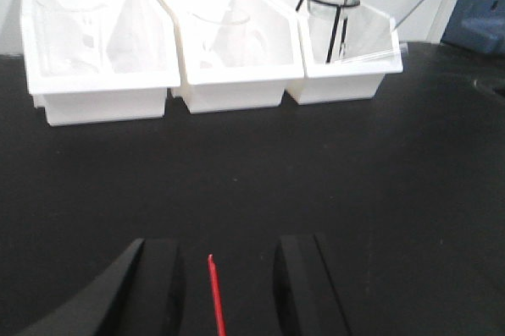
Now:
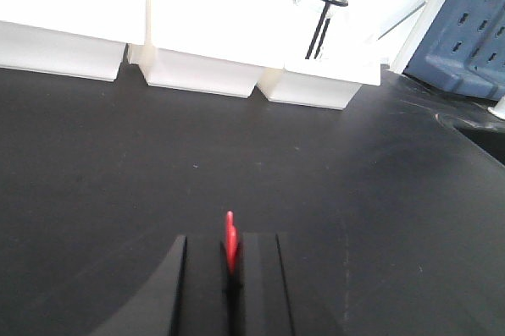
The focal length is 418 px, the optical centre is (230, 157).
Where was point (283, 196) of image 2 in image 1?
[312, 194]
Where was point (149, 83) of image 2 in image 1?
[191, 112]
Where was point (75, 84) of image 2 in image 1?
[133, 126]
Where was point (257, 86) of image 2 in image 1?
[286, 92]
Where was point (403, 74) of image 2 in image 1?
[441, 43]
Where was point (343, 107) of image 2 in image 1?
[372, 95]
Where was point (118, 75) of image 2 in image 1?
[165, 111]
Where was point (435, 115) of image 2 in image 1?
[474, 82]
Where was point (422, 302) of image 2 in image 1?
[440, 271]
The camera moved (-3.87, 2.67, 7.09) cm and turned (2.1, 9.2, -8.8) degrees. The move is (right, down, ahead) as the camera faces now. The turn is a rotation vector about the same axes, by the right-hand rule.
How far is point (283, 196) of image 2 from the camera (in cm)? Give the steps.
Same point in image 1: (312, 194)
Lens distortion: small
Without the rotation = (312, 194) rotated by (-2.1, -9.2, 8.8) degrees = (237, 216)
Shift in x = 237 − 283 = -46 px
Pixels from centre = 237 − 230 = 7 px
Depth = (focal length × move right − pixels from centre × move ahead) ÷ shift = (418 × (-3.87) − 7 × 7.09) ÷ (-46) = (-1617.66 − 49.63) ÷ (-46) = -1667.29 ÷ (-46) = 36.2 cm
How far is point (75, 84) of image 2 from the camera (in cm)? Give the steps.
Same point in image 1: (133, 126)
Lens distortion: small
Without the rotation = (133, 126) rotated by (-2.1, -9.2, 8.8) degrees = (65, 120)
Shift in y = 120 − 84 = 36 px
Pixels from centre = 120 − 157 = -37 px
Depth = (focal length × move down − pixels from centre × move ahead) ÷ shift = (418 × 2.67 − (-37) × 7.09) ÷ 36 = (1116.06 − (-262.33)) ÷ 36 = 1378.39 ÷ 36 = 38.3 cm
